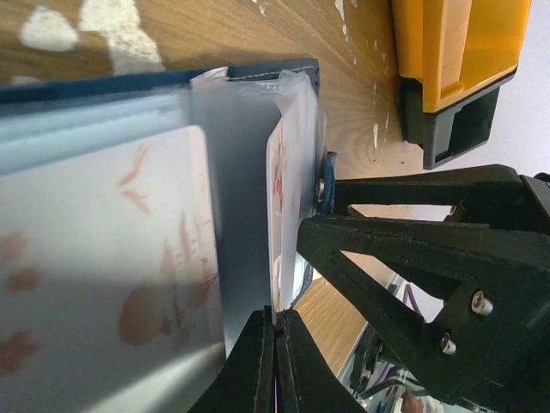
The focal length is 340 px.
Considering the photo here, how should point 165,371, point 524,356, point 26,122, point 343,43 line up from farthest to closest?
point 343,43
point 524,356
point 165,371
point 26,122

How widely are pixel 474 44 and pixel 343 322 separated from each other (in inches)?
9.35

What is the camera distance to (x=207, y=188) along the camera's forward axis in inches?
2.80

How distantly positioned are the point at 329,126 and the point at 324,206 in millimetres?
42

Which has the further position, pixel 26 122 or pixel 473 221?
pixel 473 221

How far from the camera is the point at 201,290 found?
73 millimetres

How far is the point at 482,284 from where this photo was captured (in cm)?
9.5

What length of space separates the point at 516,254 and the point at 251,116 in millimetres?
81

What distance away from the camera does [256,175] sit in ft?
0.296

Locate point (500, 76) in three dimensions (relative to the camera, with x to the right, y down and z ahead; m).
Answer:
(0.167, -0.099, 0.246)

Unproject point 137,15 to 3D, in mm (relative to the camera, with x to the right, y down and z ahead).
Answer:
(-25, -36, 61)

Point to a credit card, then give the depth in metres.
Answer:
(276, 197), 0.094 metres

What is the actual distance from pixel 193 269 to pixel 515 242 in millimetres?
90

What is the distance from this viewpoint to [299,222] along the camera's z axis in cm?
12.3

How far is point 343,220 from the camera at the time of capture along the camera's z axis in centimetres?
12.0

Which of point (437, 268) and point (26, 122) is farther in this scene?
point (437, 268)

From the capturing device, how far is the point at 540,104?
55.2 centimetres

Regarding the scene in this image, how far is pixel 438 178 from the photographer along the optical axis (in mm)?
139
